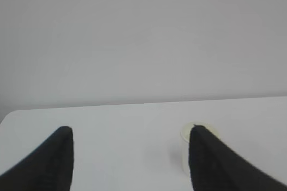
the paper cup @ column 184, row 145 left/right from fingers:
right: 4.0 in
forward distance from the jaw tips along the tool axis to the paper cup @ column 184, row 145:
12.5 in
